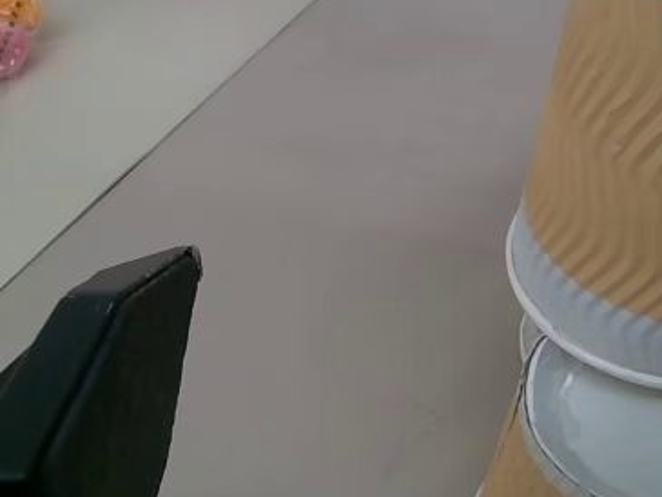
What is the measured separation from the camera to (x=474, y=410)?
236 mm

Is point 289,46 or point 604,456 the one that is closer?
point 604,456

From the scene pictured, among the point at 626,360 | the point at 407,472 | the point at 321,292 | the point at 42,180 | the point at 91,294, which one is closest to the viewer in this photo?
the point at 91,294

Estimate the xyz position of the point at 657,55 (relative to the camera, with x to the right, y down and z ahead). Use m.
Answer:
(0.048, -0.029, 0.102)

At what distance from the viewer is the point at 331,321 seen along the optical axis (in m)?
0.27

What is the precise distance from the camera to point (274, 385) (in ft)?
0.83

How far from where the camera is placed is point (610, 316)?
0.13 meters

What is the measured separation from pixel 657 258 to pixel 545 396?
0.04 meters

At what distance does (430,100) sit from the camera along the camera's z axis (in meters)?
0.36

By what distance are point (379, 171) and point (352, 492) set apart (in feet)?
0.49

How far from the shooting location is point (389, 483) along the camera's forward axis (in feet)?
0.73

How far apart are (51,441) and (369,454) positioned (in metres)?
0.18

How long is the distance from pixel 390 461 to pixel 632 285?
0.409ft

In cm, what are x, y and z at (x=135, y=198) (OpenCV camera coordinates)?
(-8.8, -2.3, 33.0)

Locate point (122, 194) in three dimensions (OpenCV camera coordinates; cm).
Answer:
(-9.5, -2.5, 33.3)

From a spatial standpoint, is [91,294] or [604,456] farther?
[604,456]

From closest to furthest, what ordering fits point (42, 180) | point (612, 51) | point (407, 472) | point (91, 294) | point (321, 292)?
1. point (91, 294)
2. point (612, 51)
3. point (407, 472)
4. point (321, 292)
5. point (42, 180)

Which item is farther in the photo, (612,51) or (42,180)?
(42,180)

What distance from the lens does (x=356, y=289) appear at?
27.7 cm

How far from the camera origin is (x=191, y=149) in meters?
0.35

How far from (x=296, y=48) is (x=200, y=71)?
0.06m

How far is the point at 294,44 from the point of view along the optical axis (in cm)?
40.9

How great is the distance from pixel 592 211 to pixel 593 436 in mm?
45
